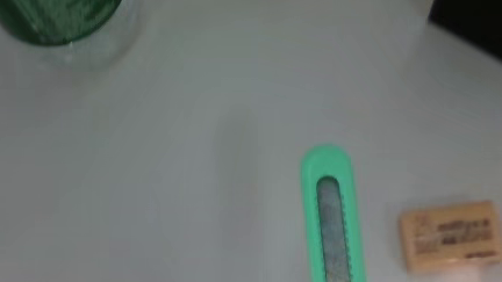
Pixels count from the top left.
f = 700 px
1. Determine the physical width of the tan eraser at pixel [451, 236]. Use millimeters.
22 mm.
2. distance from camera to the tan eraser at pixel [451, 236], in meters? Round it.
0.25 m.
